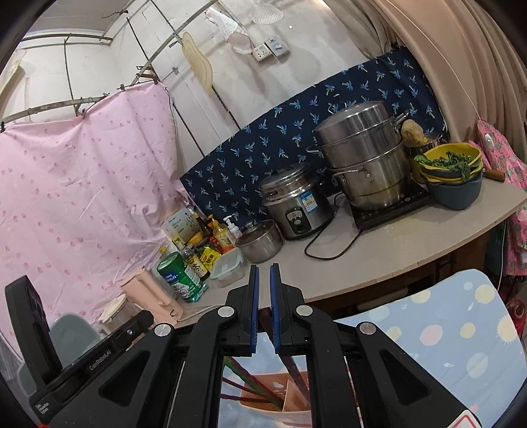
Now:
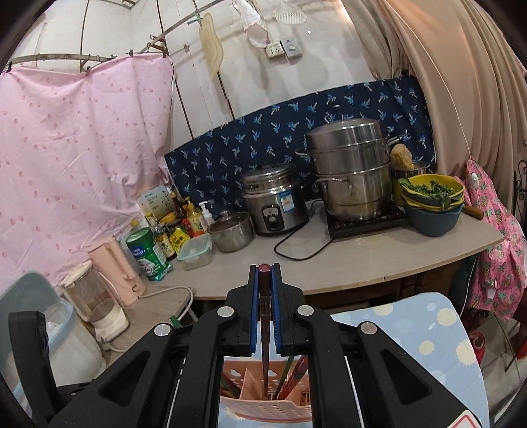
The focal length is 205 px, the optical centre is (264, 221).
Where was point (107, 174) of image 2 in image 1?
[126, 208]
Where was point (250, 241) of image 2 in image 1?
[280, 247]
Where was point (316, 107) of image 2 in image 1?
[317, 101]
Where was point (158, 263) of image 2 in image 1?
[192, 285]
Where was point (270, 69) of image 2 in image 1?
[263, 72]
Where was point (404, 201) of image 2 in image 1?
[425, 179]
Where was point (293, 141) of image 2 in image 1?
[303, 139]
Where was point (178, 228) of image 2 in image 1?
[207, 247]
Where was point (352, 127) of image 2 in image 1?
[357, 114]
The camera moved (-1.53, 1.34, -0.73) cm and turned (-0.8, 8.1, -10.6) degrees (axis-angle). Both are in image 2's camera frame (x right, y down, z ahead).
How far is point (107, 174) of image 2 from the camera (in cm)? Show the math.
Match in image 1: (126, 208)
Lens distortion: too large to triangulate
Estimated depth ≈ 71.2 cm
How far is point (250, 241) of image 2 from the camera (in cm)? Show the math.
Match in image 1: (280, 247)
Lens distortion: small
With the camera's turn undone = (280, 247) rotated by (0.8, -8.1, 10.6) degrees = (246, 244)
Parallax in x = 246 - 250 = -4 px, too small to triangulate
Estimated depth ≈ 83.5 cm
